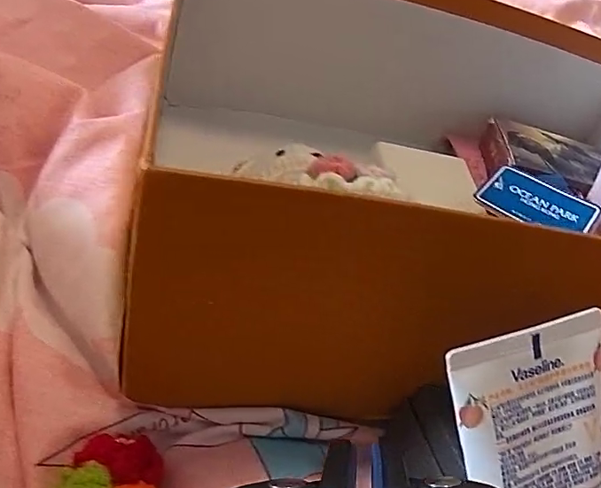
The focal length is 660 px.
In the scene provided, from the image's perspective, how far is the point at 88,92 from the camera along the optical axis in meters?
0.35

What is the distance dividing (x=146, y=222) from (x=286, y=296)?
0.175 ft

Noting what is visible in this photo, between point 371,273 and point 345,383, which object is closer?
point 371,273

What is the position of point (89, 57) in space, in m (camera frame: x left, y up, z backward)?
(0.132, 0.117, -0.386)

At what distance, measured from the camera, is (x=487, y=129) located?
0.41 metres

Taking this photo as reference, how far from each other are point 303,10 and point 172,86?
0.09m

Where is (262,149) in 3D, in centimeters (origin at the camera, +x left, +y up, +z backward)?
(2.3, 5.6, -38.9)

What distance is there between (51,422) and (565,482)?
0.627 ft

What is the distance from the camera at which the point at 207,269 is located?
204 millimetres

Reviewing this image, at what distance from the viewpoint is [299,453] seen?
9.93 inches

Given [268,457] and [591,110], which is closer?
[268,457]

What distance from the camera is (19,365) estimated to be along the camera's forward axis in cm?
26.2

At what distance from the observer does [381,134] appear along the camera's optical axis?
43.2 centimetres

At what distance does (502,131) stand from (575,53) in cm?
7.6

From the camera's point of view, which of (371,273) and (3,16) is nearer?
(371,273)

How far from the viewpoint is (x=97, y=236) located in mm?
294

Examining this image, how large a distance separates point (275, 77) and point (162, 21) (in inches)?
4.69

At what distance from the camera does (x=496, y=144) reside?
1.287ft

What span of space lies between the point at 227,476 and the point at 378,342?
80mm

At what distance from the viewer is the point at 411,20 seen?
14.64 inches

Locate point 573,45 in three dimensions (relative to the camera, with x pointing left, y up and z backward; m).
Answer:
(-0.171, 0.131, -0.386)

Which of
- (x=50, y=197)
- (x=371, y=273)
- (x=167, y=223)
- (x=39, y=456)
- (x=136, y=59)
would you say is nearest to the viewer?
(x=167, y=223)

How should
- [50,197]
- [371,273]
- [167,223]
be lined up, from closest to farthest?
[167,223] → [371,273] → [50,197]
